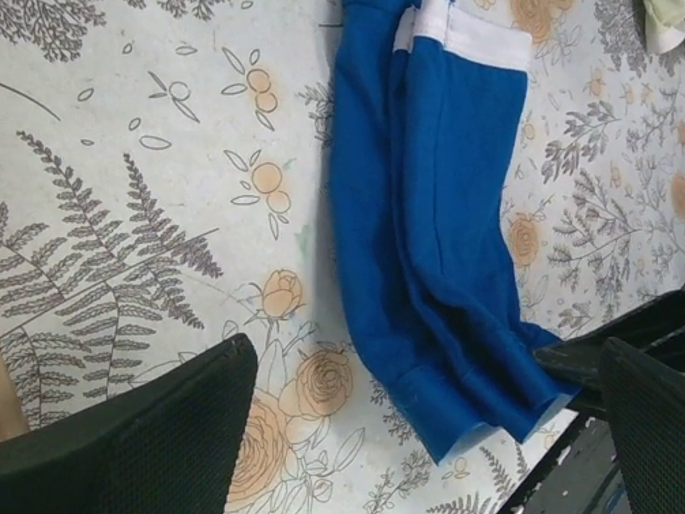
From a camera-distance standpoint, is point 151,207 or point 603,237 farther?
point 603,237

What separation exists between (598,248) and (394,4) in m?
0.210

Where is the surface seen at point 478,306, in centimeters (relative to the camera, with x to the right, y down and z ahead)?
(5.3, 1.9, 22.0)

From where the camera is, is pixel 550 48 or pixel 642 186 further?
pixel 642 186

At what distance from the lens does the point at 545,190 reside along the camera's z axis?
33.2cm

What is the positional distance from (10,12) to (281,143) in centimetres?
8.9

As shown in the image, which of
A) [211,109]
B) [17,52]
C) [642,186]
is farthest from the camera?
[642,186]

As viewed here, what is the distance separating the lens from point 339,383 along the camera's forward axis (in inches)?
9.41

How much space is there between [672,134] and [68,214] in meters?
0.438

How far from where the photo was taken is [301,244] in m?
0.234

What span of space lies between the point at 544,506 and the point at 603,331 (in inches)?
4.94

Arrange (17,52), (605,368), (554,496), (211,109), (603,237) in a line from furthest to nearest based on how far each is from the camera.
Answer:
(603,237) → (554,496) → (211,109) → (17,52) → (605,368)

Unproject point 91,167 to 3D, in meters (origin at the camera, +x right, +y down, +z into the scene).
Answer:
(-0.075, -0.027, 0.194)

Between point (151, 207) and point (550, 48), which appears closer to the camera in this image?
point (151, 207)

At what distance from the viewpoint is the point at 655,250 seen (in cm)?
41.0

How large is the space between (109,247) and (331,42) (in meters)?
0.123

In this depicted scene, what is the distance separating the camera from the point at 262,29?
232 millimetres

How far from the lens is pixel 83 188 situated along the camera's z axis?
0.192 m

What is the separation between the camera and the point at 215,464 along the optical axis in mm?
126

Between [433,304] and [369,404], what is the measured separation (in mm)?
54

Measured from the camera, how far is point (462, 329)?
8.75 inches

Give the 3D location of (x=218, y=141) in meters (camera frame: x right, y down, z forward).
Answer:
(-0.043, -0.041, 0.218)

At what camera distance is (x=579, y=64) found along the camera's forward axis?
365 millimetres
